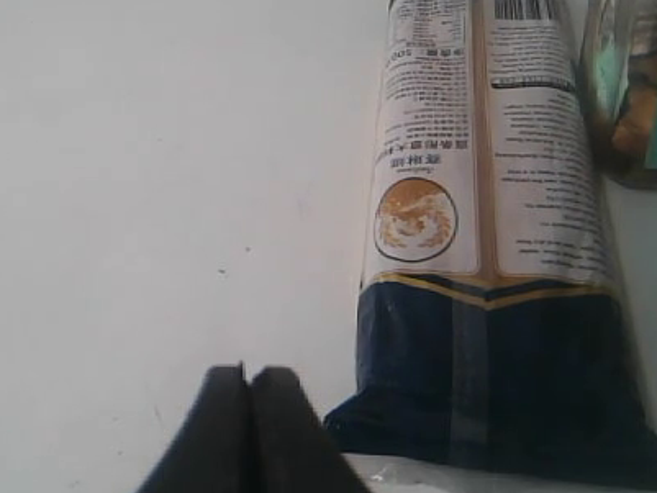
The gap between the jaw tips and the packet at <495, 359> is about 14.3 cm.
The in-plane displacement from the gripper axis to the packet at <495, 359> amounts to 7.4 cm right and 5.4 cm down.
